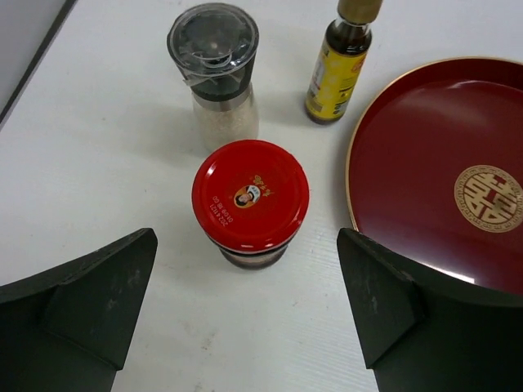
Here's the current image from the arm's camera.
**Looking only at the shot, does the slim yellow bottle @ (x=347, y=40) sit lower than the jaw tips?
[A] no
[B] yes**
A

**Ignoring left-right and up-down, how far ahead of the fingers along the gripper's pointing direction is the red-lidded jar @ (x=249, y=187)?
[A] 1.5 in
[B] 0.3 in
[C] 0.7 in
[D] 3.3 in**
A

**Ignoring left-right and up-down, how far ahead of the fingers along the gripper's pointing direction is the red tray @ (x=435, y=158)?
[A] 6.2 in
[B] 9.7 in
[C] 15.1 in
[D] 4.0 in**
A

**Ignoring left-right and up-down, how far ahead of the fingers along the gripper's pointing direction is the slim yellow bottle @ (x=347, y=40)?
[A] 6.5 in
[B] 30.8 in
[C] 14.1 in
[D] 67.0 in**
A

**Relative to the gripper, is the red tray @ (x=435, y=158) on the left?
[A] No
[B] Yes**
A

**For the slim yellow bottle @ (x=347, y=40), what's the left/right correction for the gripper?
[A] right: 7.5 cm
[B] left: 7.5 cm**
A

